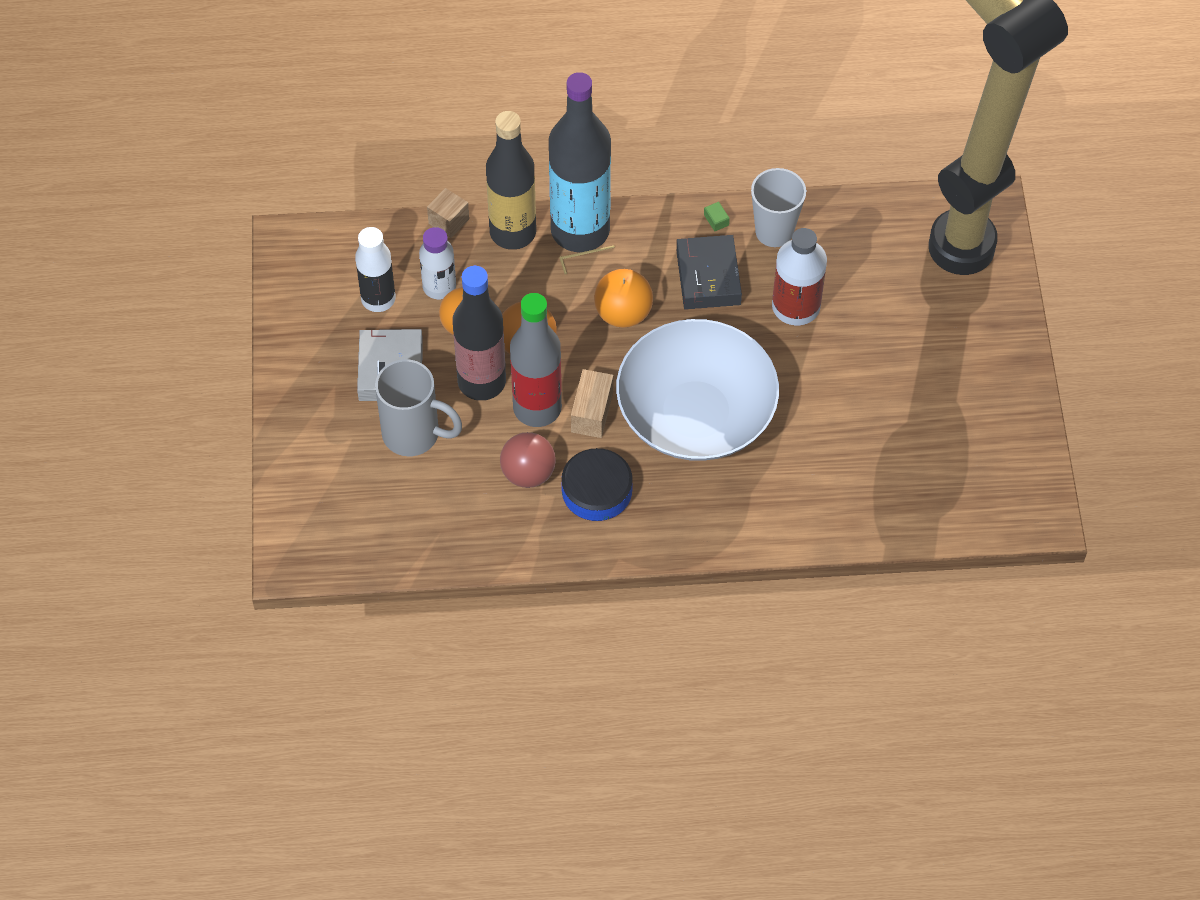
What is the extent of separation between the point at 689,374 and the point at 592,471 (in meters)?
0.197

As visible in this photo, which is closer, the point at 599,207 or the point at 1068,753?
the point at 599,207

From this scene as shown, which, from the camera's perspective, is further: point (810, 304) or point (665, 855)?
point (665, 855)

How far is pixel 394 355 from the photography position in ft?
10.665

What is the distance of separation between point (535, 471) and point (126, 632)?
996 mm

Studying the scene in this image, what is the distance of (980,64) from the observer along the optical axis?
4407 millimetres

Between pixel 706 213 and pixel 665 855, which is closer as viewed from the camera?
pixel 706 213

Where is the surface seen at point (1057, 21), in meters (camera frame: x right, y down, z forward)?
(0.508, -0.476, 2.937)

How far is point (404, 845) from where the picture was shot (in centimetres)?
372.1

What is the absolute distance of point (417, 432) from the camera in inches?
124.66

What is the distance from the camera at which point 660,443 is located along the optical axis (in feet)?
10.499

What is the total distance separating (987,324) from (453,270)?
67.0cm

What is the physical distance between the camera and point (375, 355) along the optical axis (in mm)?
3251

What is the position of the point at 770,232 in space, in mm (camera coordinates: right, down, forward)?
(215, -274, 3330)

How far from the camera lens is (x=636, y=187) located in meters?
4.281

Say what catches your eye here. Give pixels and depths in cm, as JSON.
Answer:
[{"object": "bowl", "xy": [697, 389], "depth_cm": 325.5}]

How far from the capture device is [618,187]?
4281 mm

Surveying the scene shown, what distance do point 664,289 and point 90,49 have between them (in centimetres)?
150.4
